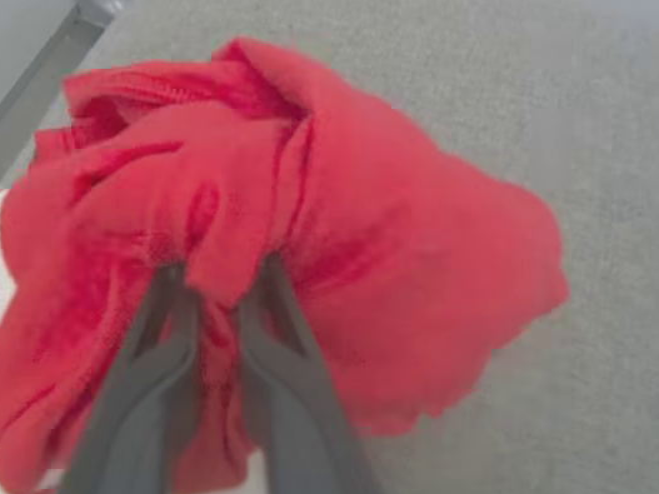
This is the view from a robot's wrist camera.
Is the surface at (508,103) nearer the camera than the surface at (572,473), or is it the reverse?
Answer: The surface at (572,473).
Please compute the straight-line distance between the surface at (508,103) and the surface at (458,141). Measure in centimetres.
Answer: 3.8 centimetres.
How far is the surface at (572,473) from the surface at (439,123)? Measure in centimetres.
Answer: 15.7 centimetres.
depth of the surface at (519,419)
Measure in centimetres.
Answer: 22.8 centimetres.
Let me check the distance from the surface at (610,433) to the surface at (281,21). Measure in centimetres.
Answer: 24.9 centimetres.
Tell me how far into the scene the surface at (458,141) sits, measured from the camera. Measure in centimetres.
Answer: 28.8 centimetres.
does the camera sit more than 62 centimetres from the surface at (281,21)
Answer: Nope.
